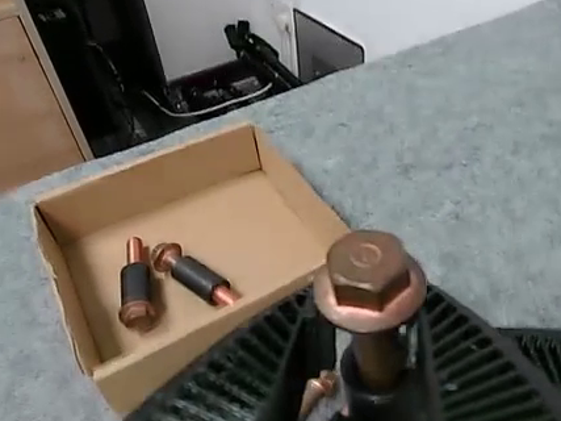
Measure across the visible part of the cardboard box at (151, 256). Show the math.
True size ≈ 17.4 cm
Edges: (65, 319), (286, 160)
Size in pixels = sqrt((286 - 65)^2 + (319 - 160)^2) = 272 px
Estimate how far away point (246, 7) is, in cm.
173.0
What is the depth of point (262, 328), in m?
0.114
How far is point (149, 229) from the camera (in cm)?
44.5
